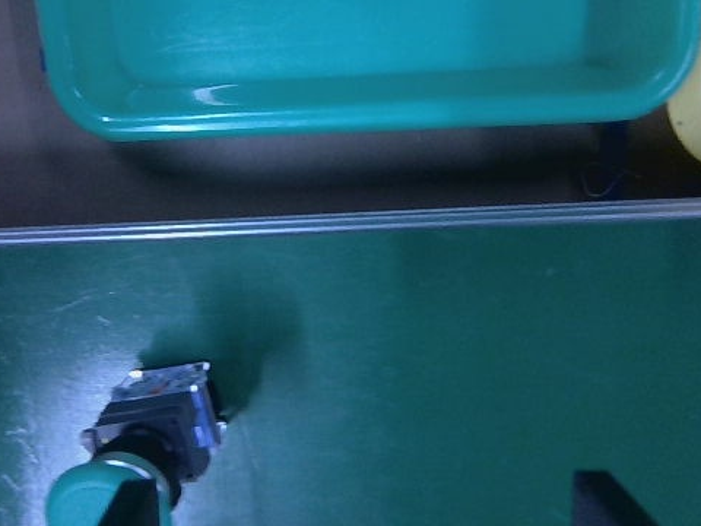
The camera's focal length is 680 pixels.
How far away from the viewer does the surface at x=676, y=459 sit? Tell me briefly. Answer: Roughly 0.260 m.
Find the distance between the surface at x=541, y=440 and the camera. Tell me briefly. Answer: Around 0.260 m.
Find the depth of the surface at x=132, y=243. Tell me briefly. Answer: 0.245 m or so.
